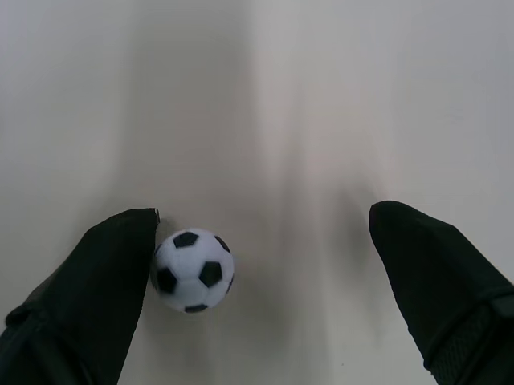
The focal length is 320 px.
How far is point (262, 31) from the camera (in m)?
0.135
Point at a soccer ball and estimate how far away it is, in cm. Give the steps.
Location: (193, 270)
Edge pixels: (182, 311), (203, 230)
Apparent size = √((203 − 182)² + (311 − 230)²) = 84 px
True size ≈ 2.3 cm
Depth = focal length × true size ÷ apparent size = 320 × 2.3 ÷ 84 = 8.8 cm
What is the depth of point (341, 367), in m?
0.098
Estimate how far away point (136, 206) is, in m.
0.105
